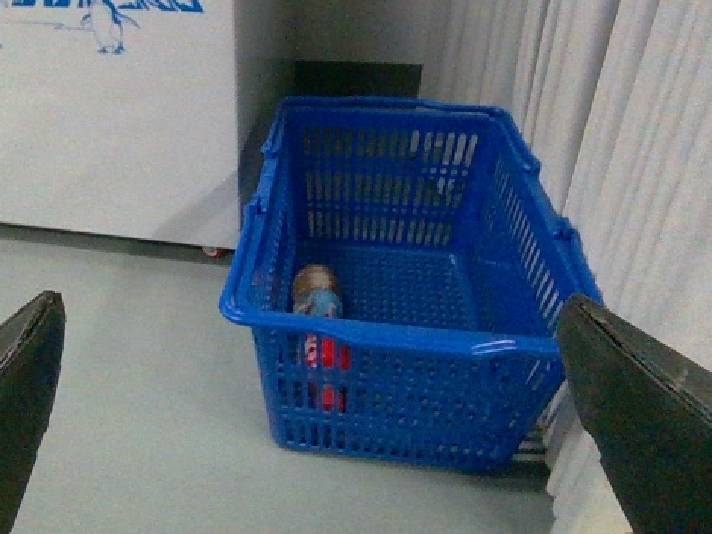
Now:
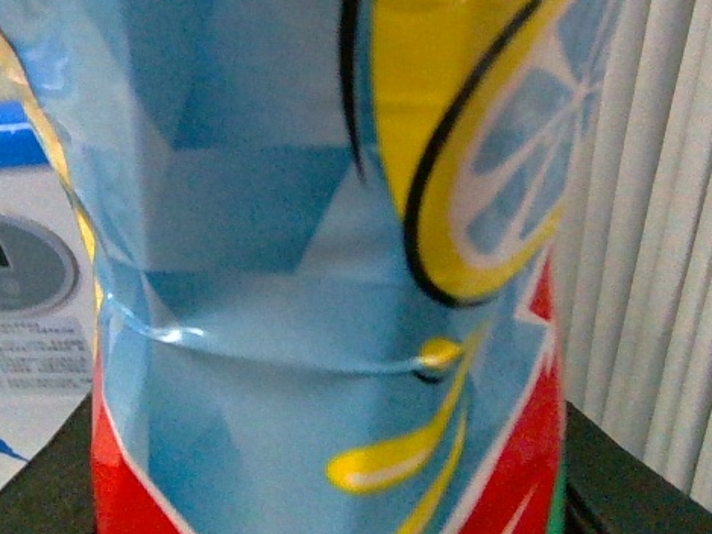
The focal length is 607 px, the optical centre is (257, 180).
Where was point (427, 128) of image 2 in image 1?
out of view
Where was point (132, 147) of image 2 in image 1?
out of view
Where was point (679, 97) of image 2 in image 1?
out of view
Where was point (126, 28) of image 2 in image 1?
out of view
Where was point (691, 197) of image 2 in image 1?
out of view
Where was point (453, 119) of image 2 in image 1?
out of view
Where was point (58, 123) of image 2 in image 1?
out of view
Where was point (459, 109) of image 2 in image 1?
out of view
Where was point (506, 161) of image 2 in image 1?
out of view
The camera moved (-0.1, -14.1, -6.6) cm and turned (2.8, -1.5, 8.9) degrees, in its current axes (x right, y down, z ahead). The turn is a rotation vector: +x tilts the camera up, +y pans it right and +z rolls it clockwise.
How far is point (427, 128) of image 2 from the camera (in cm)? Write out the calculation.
In image 1: out of view, so can't triangulate
Depth by eye ≈ 5.6 cm
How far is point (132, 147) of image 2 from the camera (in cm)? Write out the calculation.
In image 1: out of view, so can't triangulate
Depth by eye ≈ 5.7 cm
